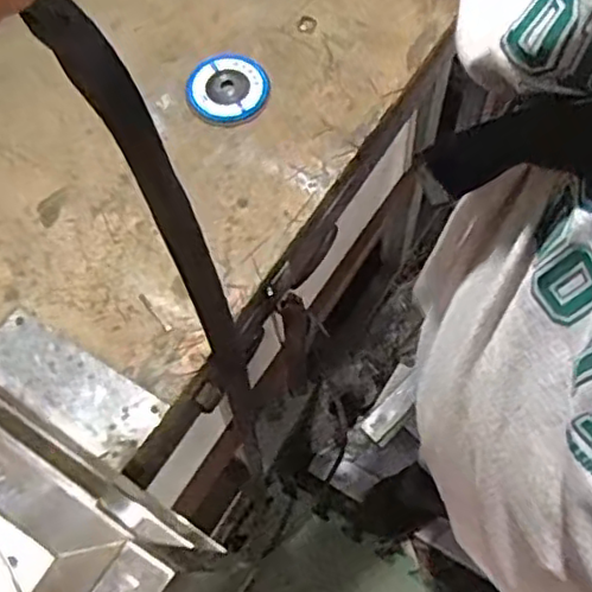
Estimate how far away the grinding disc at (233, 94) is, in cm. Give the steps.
Endpoints: (185, 89), (271, 89)
Physical span ≈ 9.7 cm
Span in pixels = 271 − 185 = 86 px
Focal length ≈ 710 px
Distance = focal length × physical span / span in pixels = 710 × 9.7 / 86 = 80.1 cm
